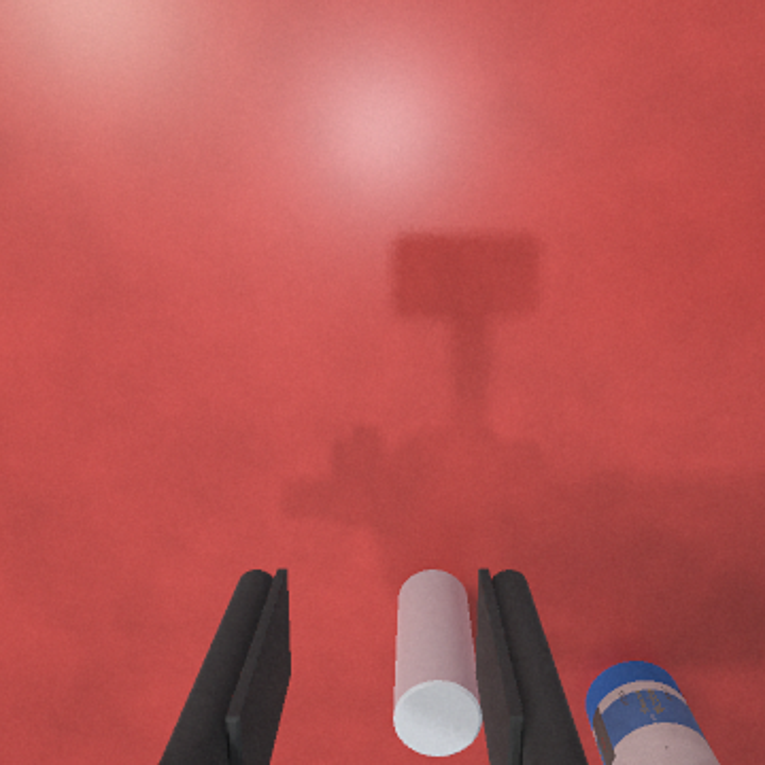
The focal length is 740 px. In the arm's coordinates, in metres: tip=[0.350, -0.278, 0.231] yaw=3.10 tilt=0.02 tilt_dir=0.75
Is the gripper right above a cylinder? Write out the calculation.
Cylinder: at (434, 666)
Going straight down, the gripper lands at: (400, 389)
Offset right in the image ≈ 0.015 m
Offset up in the image ≈ -0.085 m
Image right, in the arm's axes = (cos(yaw), sin(yaw)) = (cos(3.10), sin(3.10)) = (-0.999, 0.042)
Image up, in the arm's axes = (-sin(yaw), cos(yaw)) = (-0.042, -0.999)
Move = offset right × image right + offset up × image up = 0.015 × (-0.999, 0.042) + (-0.085) × (-0.042, -0.999) = (-0.011, 0.086) m
New position = tip + move = (0.350, -0.278) + (-0.011, 0.086) = (0.339, -0.192) m
Distance to move = √((-0.011)² + 0.086²) = 0.087 m
Lined up (within 0.02 m)? 0.087 ≥ 0.02, so no
